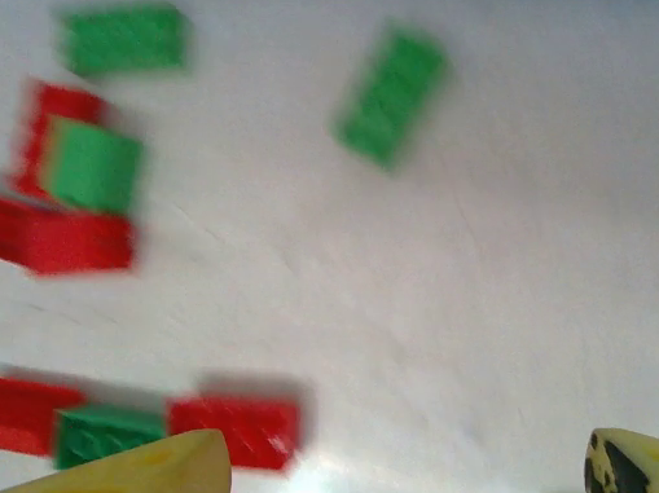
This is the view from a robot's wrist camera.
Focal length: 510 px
The lateral offset of the red lego @ (242, 425) from the gripper fingertips is 8.0 centimetres to the left.
Lining the jaws up with the green lego @ (391, 95) requires a translation of 0.6 centimetres to the left and 3.7 centimetres up.
Only counting the approach direction, the red lego @ (242, 425) is forward of the fingertip plane by 12.5 centimetres.
